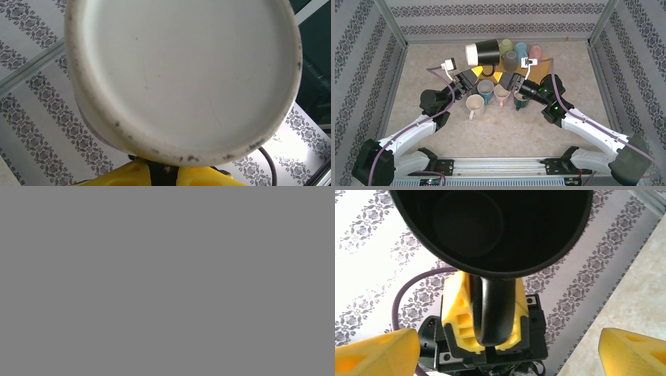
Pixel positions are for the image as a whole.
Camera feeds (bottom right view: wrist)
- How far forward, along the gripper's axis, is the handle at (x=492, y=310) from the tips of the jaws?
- 0.8 centimetres
